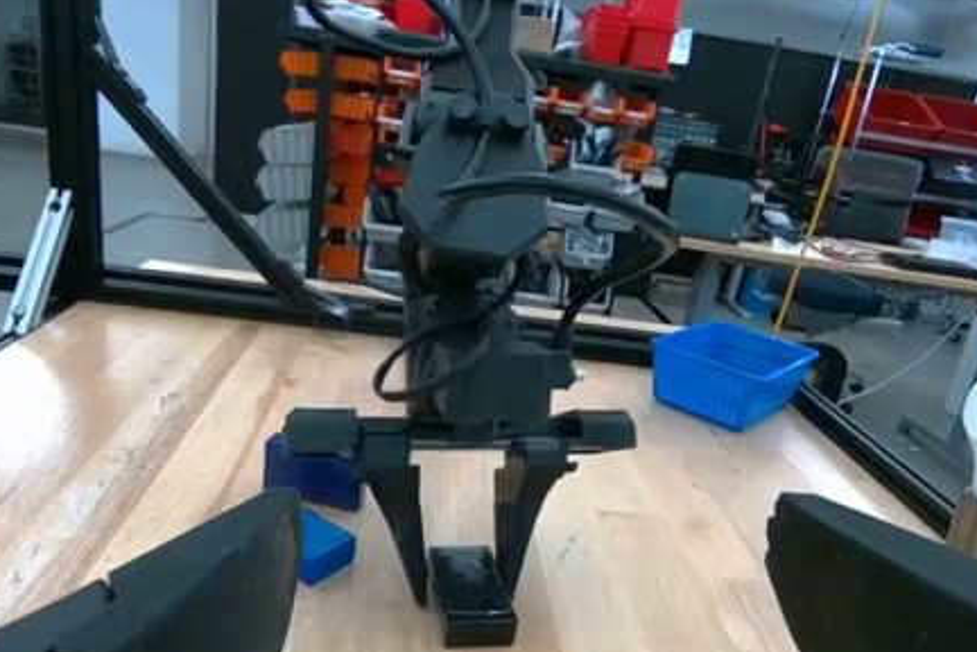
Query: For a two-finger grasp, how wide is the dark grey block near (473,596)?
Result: 3.5 centimetres.
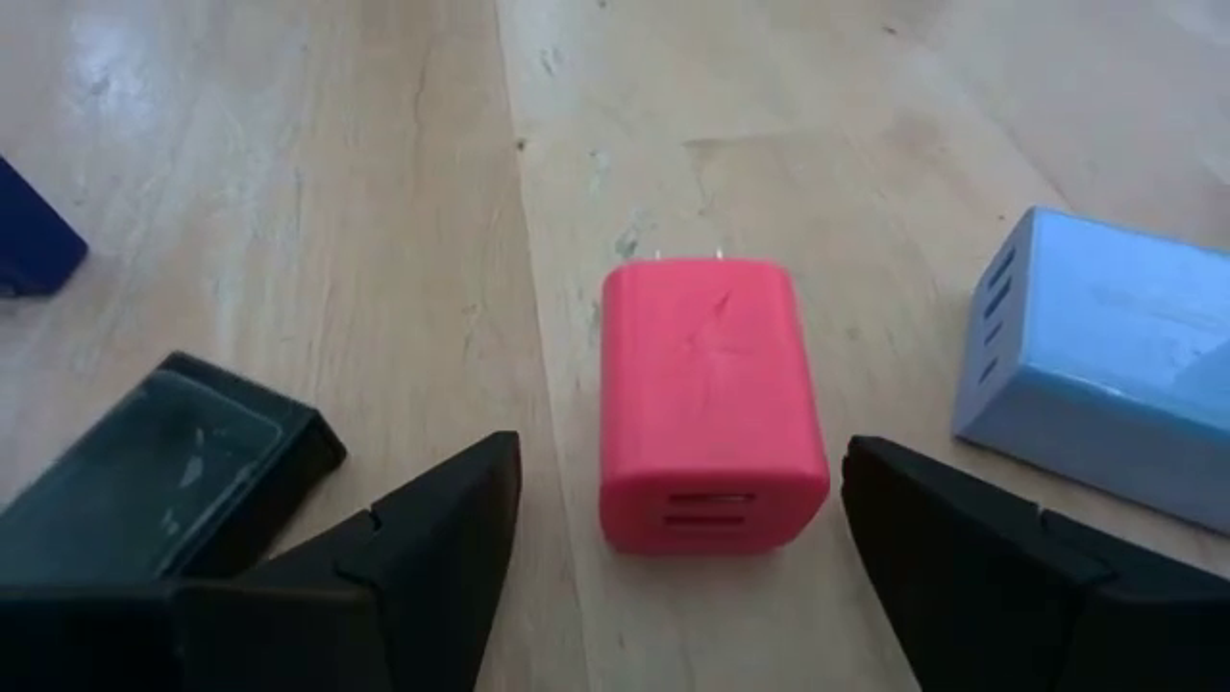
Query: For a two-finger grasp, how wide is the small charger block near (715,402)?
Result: 3.0 centimetres.
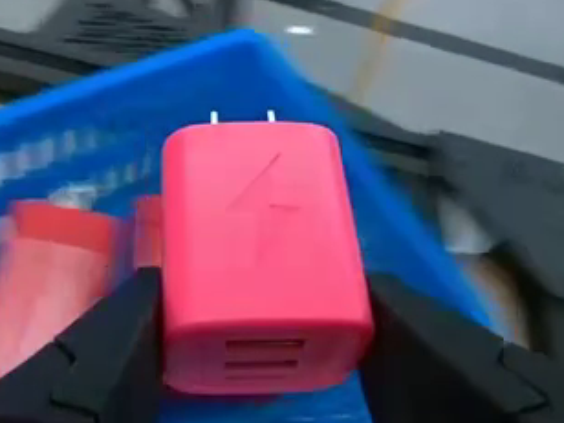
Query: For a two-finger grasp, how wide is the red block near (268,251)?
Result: 3.0 centimetres.
